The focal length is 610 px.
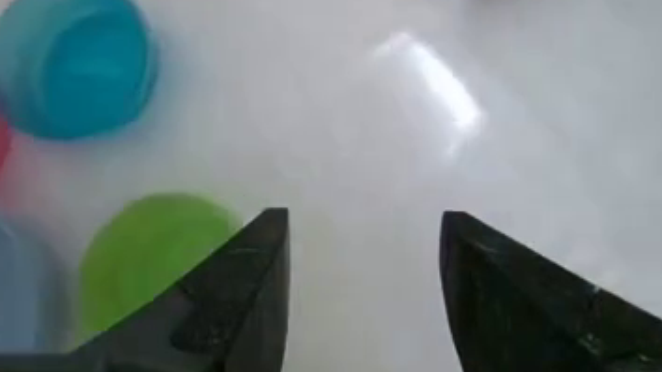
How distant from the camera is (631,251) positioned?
1.305ft

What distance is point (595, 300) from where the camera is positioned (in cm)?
7.3

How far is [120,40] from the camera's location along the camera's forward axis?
434 mm

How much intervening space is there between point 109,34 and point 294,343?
260 millimetres

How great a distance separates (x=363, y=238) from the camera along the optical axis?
418 mm

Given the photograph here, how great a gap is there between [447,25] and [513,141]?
0.093 metres

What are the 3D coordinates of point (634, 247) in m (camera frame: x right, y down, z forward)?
(0.194, 0.039, 0.398)

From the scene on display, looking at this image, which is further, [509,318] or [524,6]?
[524,6]

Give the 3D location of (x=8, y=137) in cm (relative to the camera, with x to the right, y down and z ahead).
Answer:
(-24.9, -3.7, 45.4)

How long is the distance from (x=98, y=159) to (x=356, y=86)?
0.200 metres

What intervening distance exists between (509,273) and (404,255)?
337 millimetres

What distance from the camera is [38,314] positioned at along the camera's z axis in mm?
413

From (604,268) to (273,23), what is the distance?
281 mm

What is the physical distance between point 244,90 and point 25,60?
16.4 centimetres

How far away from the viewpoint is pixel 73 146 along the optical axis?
44.9 centimetres

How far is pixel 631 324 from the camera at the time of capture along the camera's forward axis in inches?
2.64

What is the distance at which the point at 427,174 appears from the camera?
0.417 m

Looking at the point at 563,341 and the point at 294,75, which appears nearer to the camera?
the point at 563,341

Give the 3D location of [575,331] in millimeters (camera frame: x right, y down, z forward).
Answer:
(25, 15, 65)

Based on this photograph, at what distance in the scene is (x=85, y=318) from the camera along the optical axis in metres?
0.429
